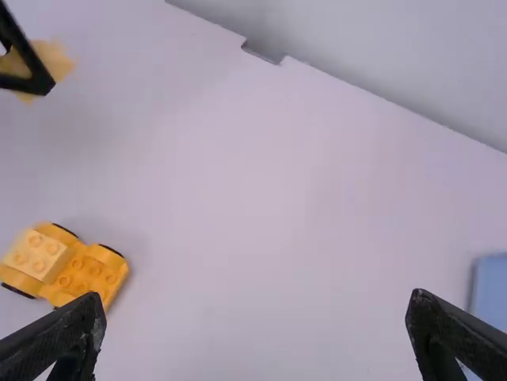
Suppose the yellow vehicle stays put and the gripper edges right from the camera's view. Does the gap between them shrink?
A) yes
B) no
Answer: B
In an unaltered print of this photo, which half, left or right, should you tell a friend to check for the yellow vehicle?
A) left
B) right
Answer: A
